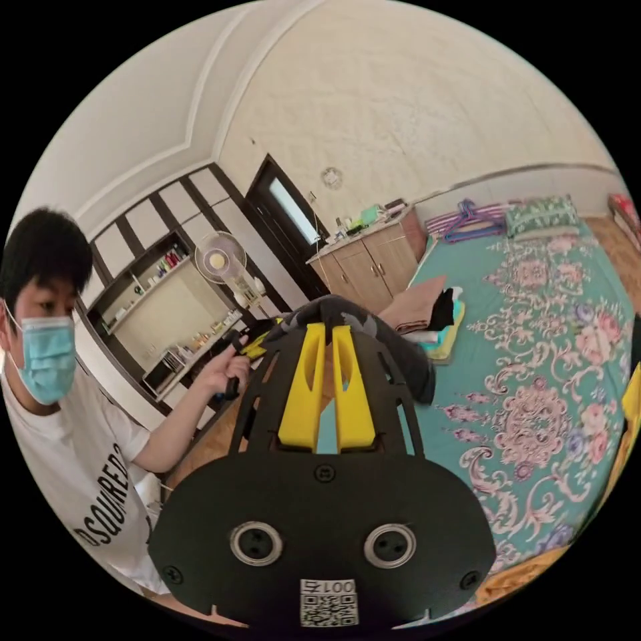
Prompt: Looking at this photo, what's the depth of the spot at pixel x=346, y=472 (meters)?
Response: 0.044 m

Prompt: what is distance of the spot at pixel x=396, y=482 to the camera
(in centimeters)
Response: 4.0 cm

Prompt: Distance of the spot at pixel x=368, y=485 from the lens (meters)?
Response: 0.041 m

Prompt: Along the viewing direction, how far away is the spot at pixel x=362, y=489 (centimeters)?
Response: 4.0 cm

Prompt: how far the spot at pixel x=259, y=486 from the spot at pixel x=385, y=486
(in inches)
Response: 1.4 in

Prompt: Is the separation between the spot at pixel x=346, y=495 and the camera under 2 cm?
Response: no

